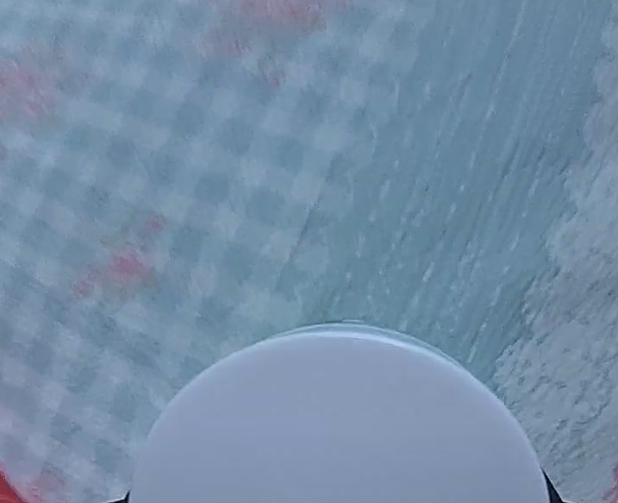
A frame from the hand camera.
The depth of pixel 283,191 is 6 inches.
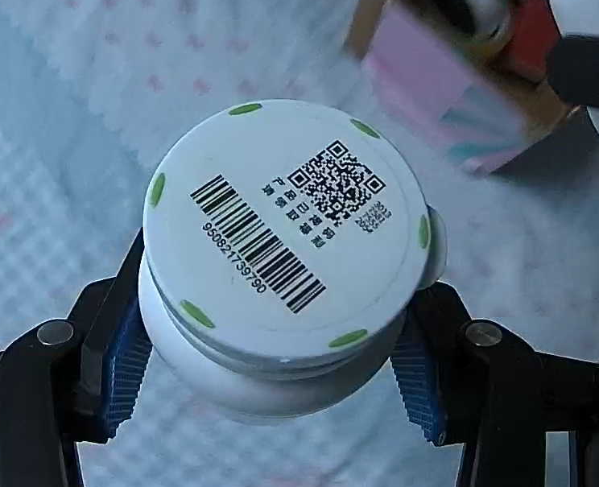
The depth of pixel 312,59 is 15 inches.
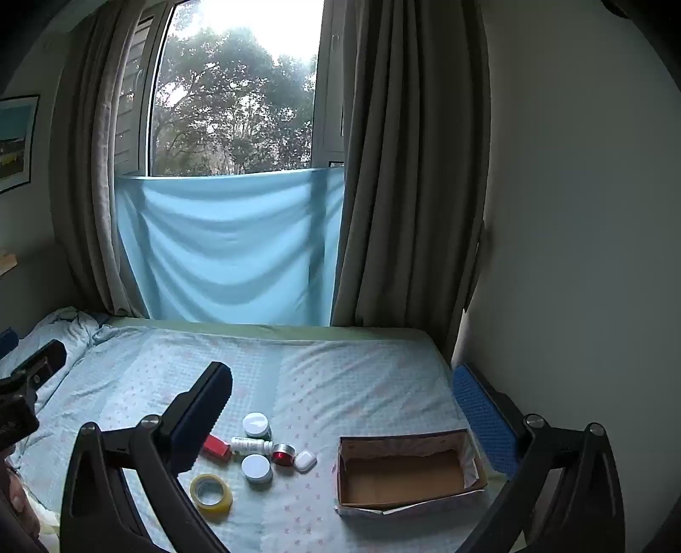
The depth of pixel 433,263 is 39 inches.
